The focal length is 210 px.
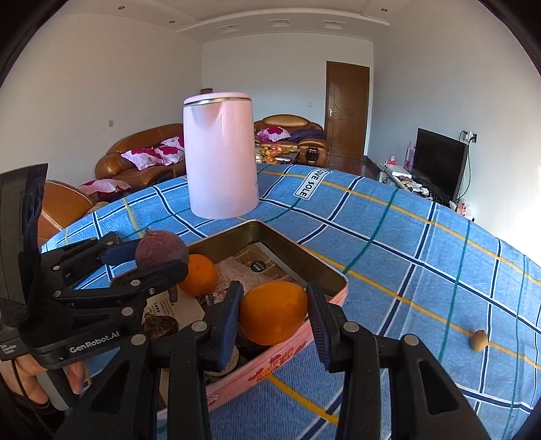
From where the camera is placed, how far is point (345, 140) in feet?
12.337

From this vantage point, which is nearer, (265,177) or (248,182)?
(248,182)

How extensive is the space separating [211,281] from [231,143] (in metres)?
0.214

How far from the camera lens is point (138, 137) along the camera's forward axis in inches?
79.91

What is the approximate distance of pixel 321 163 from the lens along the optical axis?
9.871 feet

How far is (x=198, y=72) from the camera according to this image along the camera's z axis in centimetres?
314.1

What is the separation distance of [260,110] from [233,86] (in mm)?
783

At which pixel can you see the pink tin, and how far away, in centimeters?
(314, 267), 20.9 centimeters

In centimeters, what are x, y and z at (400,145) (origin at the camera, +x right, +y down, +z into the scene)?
(169.8, -116.8, 219.8)

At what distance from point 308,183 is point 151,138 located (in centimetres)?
274.0

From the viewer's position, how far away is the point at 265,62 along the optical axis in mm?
3034

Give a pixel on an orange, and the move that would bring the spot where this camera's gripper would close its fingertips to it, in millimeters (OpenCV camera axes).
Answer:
(273, 316), offset (-1, 3, -36)

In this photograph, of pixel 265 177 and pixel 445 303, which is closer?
pixel 445 303

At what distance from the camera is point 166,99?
2.643 metres

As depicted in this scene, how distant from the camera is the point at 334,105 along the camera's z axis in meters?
3.408

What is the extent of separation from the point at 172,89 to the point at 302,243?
3899mm

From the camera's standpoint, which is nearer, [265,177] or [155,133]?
[265,177]

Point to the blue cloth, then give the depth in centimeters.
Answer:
[406, 244], 26.7 centimeters

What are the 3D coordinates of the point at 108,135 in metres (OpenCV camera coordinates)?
(-2.127, -1.262, 1.820)

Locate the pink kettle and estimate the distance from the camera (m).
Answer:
(221, 156), 0.307 m
